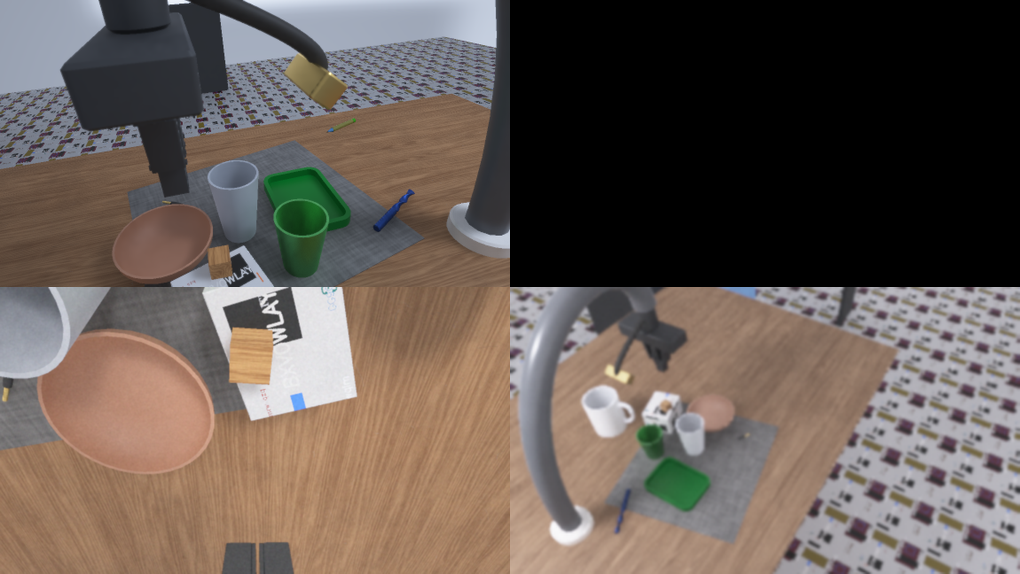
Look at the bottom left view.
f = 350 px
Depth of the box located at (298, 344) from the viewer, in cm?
20.7
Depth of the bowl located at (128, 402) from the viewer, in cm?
30.9
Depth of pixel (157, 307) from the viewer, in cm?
25.9
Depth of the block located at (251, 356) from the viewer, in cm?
18.7
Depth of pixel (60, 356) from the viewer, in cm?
16.6
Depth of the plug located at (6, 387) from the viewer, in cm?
29.7
